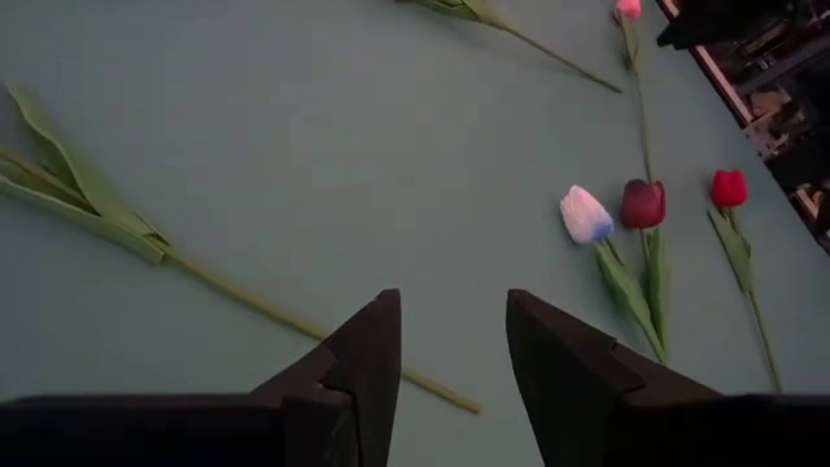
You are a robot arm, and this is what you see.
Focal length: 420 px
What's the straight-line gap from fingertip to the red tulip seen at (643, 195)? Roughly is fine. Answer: 34 cm
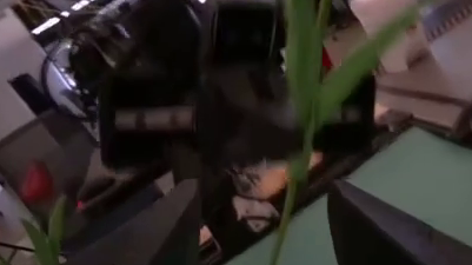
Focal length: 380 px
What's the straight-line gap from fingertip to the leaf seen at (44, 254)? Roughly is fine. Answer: 43 cm
